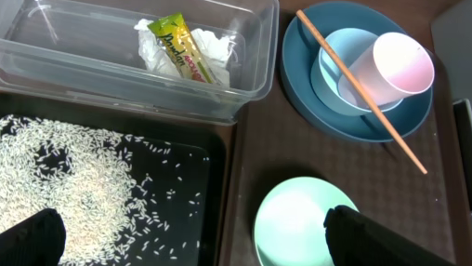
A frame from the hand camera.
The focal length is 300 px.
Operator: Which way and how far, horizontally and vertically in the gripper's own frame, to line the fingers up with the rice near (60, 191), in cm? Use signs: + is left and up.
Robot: (+14.2, -14.3)
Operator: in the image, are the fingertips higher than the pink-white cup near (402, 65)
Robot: no
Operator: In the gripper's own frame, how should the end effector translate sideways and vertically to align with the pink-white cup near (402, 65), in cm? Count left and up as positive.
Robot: (-24.8, -2.9)
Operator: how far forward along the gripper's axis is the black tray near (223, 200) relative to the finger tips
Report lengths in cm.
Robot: 19.2
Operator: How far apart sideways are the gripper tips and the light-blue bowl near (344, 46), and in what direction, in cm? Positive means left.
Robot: -19.6
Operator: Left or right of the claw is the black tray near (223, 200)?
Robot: right
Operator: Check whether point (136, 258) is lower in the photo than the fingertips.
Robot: yes
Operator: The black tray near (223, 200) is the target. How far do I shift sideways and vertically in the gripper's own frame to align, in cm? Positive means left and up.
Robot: (-3.5, -16.0)
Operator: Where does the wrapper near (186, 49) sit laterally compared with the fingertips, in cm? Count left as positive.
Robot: +0.7
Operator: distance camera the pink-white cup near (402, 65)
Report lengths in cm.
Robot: 35.2
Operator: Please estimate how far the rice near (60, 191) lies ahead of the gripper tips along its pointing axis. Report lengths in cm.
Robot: 18.5
